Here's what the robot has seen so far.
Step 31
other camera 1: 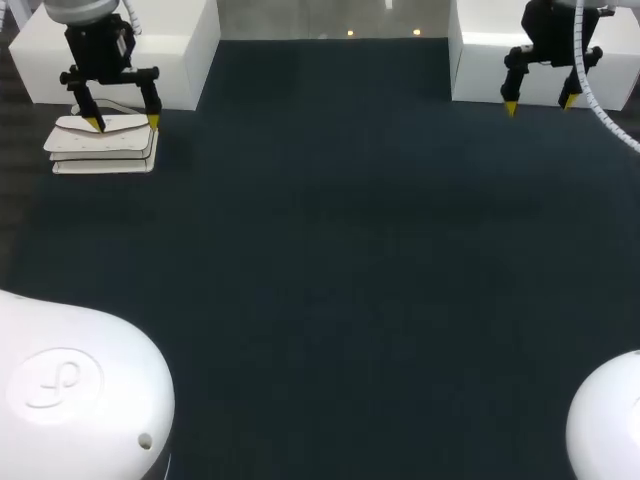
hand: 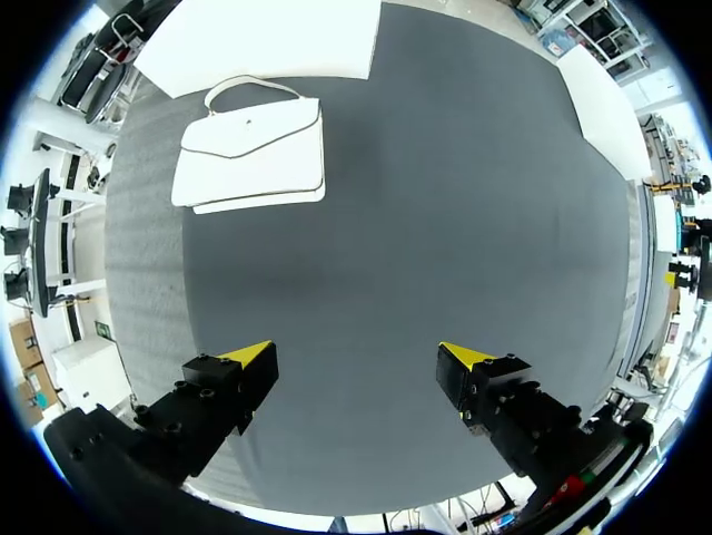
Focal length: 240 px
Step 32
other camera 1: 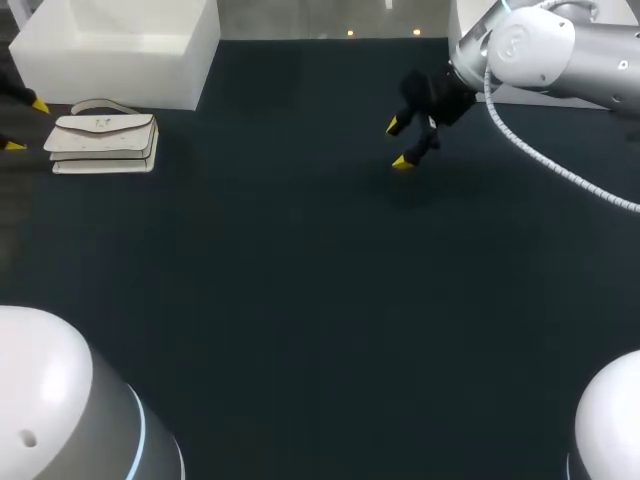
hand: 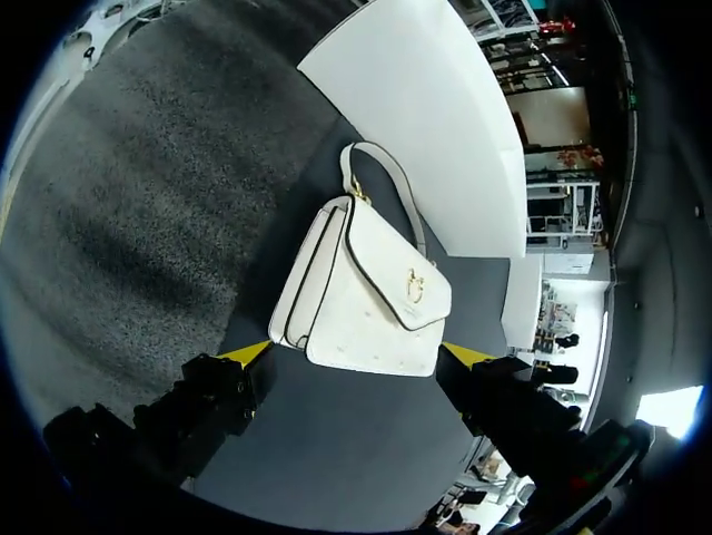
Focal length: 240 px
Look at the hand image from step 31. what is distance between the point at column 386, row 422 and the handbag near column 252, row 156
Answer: 0.442 m or so.
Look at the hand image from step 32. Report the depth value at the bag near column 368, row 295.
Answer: Roughly 0.184 m.
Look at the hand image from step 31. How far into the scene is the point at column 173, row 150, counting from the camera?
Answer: Roughly 0.280 m.
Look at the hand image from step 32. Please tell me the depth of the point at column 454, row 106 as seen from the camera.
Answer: 0.165 m.
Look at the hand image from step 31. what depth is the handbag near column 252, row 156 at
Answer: Close to 0.234 m.
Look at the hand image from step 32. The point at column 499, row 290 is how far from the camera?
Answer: Looks like 0.717 m.
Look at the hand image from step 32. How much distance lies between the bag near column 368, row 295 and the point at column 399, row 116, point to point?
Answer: Best guess: 0.180 m.
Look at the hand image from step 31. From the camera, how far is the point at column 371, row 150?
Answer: Maybe 0.303 m.
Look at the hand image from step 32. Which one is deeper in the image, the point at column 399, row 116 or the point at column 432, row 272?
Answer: The point at column 432, row 272 is deeper.
